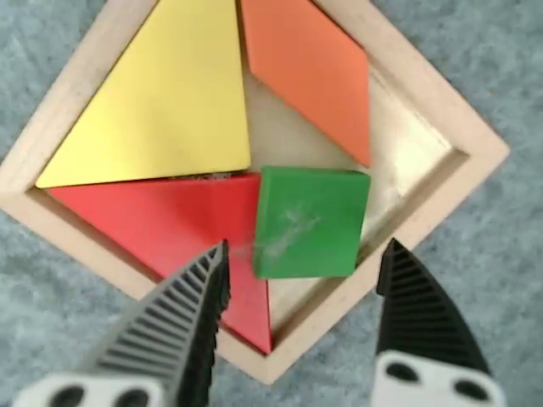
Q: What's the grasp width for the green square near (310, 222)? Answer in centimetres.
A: 3.5 cm
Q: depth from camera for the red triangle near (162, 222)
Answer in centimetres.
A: 13.0 cm
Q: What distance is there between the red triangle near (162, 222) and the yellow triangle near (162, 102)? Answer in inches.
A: 1.6 in
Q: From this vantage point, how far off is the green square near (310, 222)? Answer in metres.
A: 0.124 m
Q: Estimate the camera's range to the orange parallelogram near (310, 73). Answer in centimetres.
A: 11.4 cm
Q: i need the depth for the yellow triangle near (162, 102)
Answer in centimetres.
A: 11.7 cm
